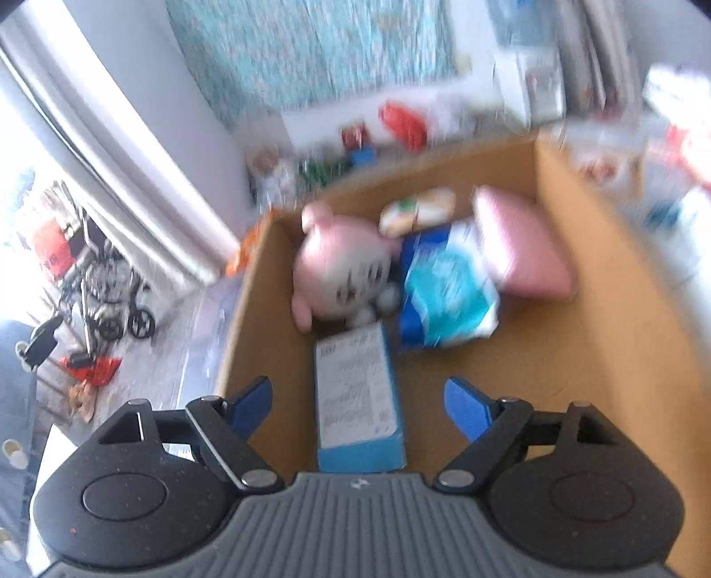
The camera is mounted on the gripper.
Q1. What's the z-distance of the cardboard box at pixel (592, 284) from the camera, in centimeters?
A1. Roughly 22.0 cm.

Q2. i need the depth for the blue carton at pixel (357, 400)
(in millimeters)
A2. Roughly 256 mm.

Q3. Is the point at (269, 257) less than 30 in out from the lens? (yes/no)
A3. Yes.

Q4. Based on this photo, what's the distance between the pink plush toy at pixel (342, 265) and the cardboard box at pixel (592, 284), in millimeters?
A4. Roughly 216 mm.

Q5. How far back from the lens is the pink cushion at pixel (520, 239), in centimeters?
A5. Roughly 26.5 cm.

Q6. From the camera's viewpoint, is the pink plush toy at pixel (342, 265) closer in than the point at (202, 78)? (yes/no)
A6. Yes.

